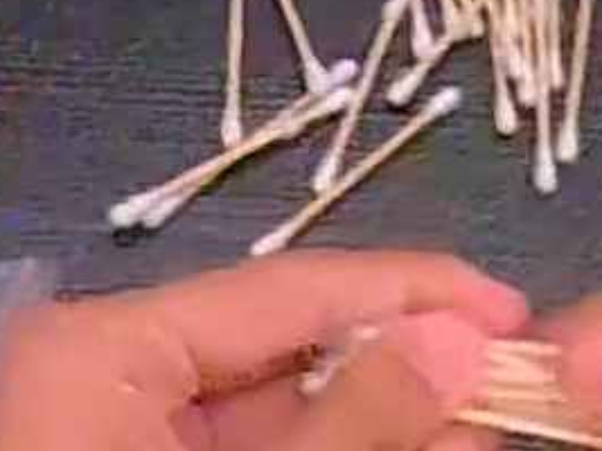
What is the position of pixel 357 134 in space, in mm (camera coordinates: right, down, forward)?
(14, -22, 339)

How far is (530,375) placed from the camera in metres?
0.243

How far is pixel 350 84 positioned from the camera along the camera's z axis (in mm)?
346

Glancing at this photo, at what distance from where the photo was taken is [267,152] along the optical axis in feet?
1.094

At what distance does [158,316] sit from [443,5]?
0.169m

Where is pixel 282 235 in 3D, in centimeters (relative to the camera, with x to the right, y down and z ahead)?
(-0.4, 0.2, 32.0)

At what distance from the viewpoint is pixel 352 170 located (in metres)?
0.334

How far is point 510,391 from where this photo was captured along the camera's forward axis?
243 millimetres

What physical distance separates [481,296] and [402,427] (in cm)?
2.7

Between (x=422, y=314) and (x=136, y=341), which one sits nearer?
(x=136, y=341)

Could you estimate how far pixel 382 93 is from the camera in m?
0.346

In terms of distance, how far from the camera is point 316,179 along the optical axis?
33.1 cm

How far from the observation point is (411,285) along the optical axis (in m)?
0.241

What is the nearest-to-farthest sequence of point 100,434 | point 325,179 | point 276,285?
point 100,434 < point 276,285 < point 325,179

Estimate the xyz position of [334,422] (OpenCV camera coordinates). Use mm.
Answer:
(5, 32, 229)

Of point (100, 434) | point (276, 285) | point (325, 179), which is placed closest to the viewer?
point (100, 434)

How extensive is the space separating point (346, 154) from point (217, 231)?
0.038m

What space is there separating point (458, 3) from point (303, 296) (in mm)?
152

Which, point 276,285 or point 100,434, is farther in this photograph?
point 276,285

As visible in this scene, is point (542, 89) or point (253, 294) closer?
point (253, 294)

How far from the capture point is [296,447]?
0.226m

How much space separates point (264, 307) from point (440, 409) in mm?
35

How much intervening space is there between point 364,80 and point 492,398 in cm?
12.5
